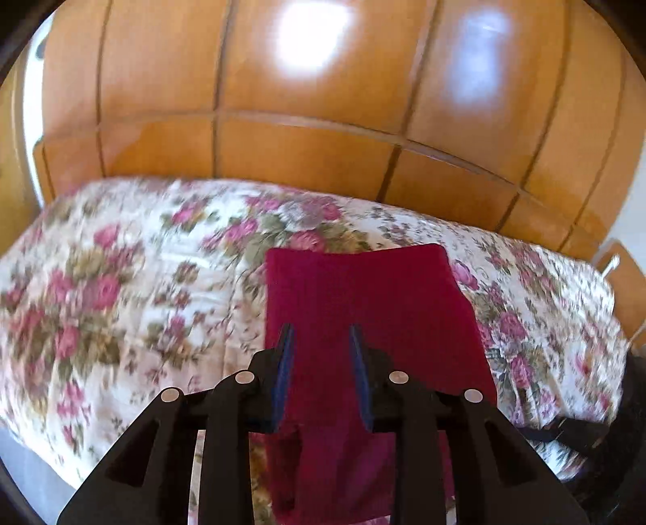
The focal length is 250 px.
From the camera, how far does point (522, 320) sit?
0.321 meters

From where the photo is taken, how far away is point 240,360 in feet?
0.720

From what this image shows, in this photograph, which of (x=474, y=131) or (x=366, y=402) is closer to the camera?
(x=366, y=402)

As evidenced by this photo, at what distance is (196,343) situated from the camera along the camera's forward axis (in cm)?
22.0

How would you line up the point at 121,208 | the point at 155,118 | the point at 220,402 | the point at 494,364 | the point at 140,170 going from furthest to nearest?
1. the point at 140,170
2. the point at 155,118
3. the point at 121,208
4. the point at 494,364
5. the point at 220,402

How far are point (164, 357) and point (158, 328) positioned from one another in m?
0.037

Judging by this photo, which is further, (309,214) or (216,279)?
(309,214)

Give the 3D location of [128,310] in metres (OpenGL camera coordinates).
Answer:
(-0.226, -0.048, -0.221)

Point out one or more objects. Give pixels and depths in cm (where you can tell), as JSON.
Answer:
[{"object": "dark red cloth", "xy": [363, 307]}, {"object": "flowery cover", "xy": [120, 282], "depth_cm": 24.4}, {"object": "shiny wooden wall", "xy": [323, 141], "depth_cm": 47.3}]

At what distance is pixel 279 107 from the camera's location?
16.55 inches

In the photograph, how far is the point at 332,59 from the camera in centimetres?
34.9

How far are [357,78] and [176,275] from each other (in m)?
0.467

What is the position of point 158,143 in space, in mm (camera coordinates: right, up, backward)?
(-396, 304, -445)

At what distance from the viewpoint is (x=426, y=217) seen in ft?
1.625

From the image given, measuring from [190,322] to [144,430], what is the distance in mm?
211

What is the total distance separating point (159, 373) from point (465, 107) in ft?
2.226

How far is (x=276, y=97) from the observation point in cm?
40.6

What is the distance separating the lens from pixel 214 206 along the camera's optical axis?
0.381 m
